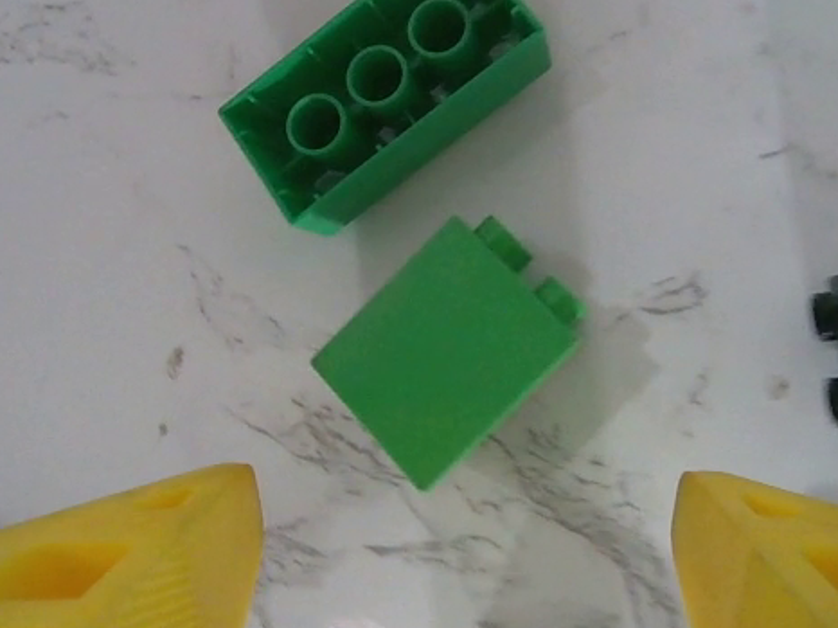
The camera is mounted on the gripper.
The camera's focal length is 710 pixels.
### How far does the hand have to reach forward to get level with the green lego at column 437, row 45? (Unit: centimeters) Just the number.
8.4

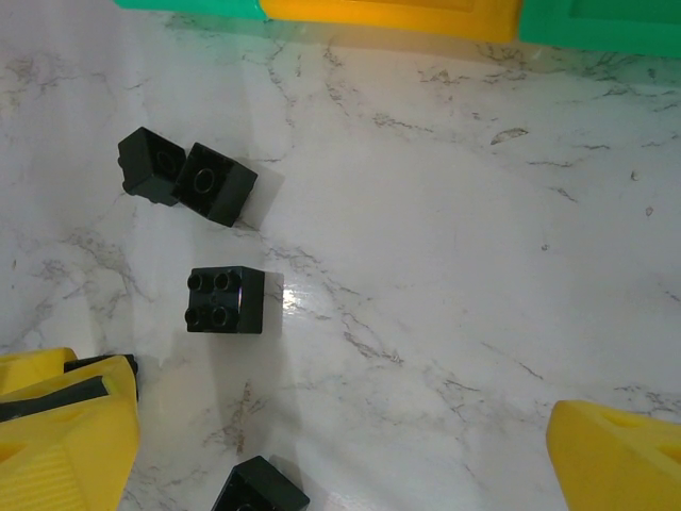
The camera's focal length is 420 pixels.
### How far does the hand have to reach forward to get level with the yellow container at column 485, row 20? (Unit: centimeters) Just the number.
10.6

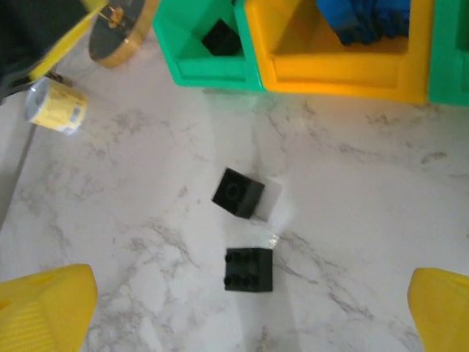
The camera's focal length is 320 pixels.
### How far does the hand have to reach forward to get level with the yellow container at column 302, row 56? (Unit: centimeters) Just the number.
16.4

